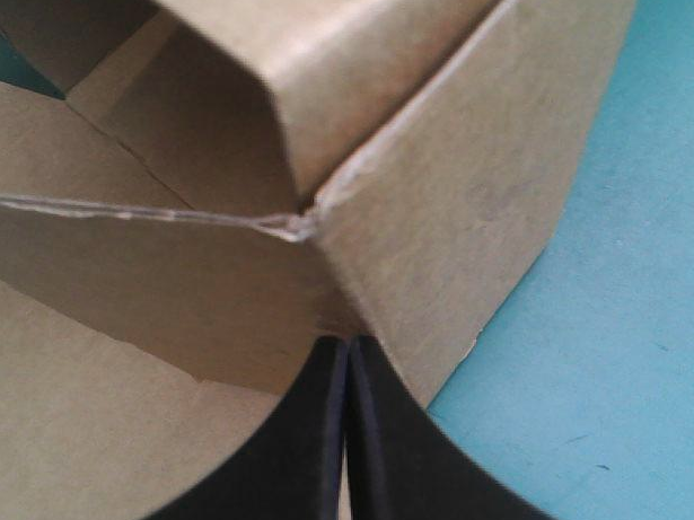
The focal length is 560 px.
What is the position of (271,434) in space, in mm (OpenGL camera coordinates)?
(-11, -25, -82)

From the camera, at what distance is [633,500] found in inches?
8.71

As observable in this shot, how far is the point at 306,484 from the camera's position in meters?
0.069

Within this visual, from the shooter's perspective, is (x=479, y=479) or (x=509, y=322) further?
(x=509, y=322)

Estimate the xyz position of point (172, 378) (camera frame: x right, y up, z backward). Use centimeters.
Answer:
(-8.3, -5.6, -26.9)

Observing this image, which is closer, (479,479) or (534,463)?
(479,479)

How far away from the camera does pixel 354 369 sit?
0.103 m

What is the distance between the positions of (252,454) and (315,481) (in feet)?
0.036

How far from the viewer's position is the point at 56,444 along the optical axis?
0.268 m

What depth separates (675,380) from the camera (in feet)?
0.765

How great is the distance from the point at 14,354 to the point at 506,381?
0.243 metres

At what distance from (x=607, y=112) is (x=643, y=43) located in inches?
1.84

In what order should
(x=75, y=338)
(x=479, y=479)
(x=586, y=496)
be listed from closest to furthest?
1. (x=479, y=479)
2. (x=586, y=496)
3. (x=75, y=338)

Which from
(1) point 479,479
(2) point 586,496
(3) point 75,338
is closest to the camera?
(1) point 479,479

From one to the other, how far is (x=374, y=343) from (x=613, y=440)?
161 mm

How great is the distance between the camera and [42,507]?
25.9 cm

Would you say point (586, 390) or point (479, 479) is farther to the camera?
point (586, 390)

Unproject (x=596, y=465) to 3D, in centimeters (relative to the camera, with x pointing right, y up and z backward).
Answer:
(9.8, -8.0, -22.7)

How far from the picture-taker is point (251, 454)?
0.251 ft

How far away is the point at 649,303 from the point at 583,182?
63 millimetres

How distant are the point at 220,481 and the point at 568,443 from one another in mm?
197

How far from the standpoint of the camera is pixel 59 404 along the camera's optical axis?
0.275 metres

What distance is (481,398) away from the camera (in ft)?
0.787
